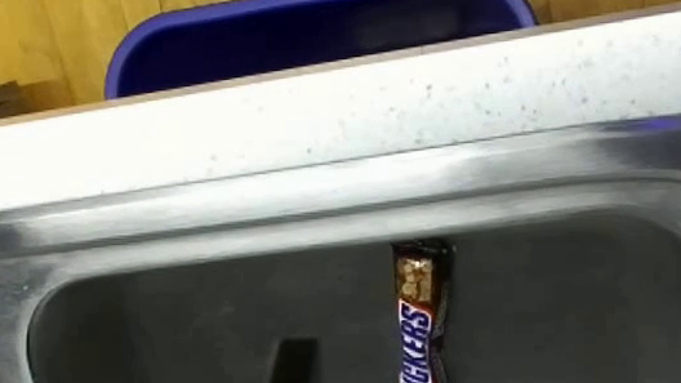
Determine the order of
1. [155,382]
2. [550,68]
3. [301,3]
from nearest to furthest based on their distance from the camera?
[550,68], [155,382], [301,3]

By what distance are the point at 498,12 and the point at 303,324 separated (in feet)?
0.867

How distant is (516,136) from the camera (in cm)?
40.0

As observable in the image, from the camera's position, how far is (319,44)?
777 millimetres

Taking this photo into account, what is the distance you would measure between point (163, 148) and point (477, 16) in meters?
0.325

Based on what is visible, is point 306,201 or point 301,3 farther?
point 301,3

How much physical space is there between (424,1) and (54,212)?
35.7cm

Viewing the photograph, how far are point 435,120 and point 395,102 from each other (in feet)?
0.062

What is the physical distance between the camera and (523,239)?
47.2 cm

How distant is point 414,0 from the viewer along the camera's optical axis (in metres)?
0.720

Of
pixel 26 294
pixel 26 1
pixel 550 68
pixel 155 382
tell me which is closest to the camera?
pixel 550 68

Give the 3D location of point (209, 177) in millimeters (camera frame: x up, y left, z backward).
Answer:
(6, 60, -441)

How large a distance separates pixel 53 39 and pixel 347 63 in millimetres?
1055

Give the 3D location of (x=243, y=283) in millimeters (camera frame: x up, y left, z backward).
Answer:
(-55, 58, -568)

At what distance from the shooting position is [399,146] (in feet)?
1.362

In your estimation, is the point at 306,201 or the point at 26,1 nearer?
the point at 306,201

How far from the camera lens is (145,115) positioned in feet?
1.439

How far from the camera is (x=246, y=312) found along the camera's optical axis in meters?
0.575

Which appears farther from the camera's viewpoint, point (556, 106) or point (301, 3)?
point (301, 3)

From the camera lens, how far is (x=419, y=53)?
40.9 cm

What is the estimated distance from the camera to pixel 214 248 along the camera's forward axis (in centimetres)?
44.7

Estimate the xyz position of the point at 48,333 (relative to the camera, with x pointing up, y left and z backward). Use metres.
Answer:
(-0.075, 0.152, -0.501)

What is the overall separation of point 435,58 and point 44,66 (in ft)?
3.619
